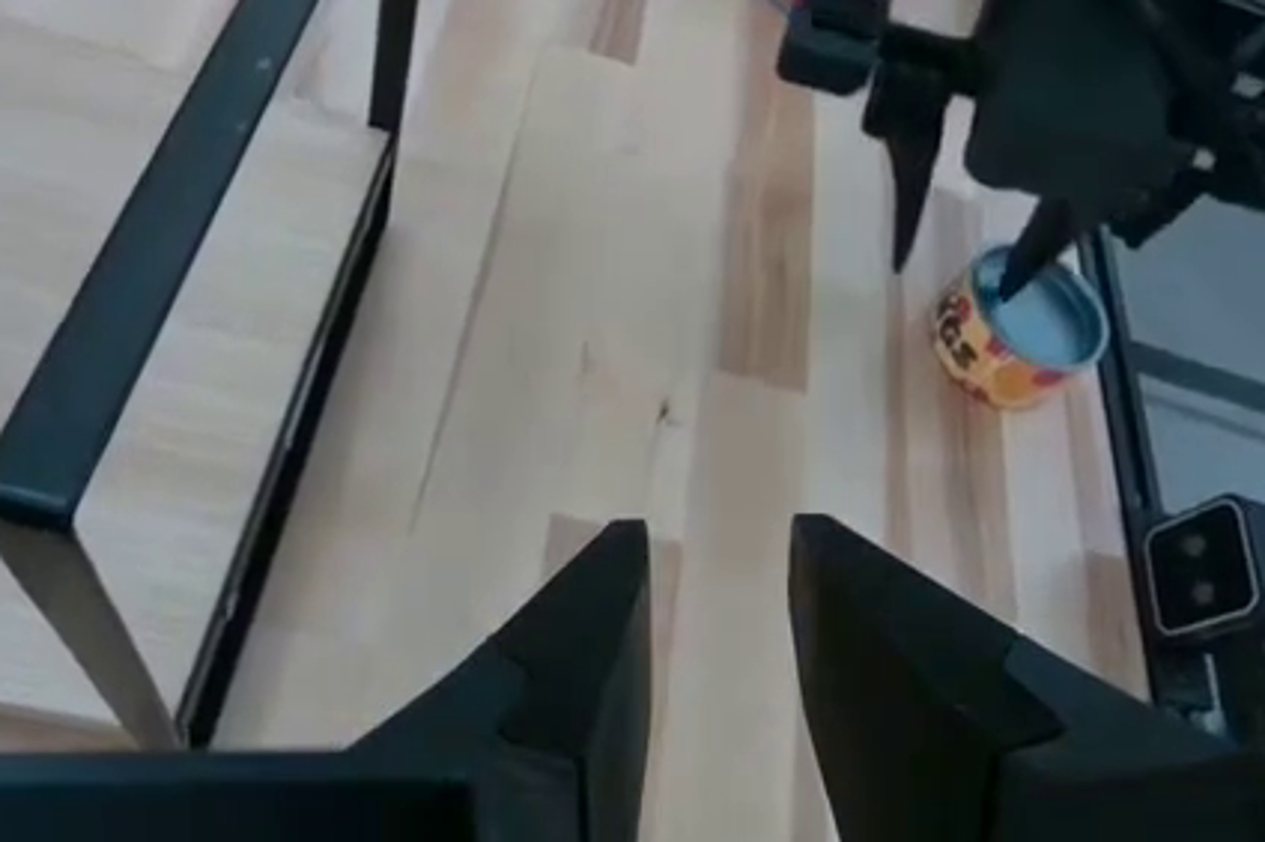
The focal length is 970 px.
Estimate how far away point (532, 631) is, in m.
0.077
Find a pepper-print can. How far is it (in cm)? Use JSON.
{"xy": [1015, 347], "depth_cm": 38.4}
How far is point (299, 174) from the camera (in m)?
0.305
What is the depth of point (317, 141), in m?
0.314
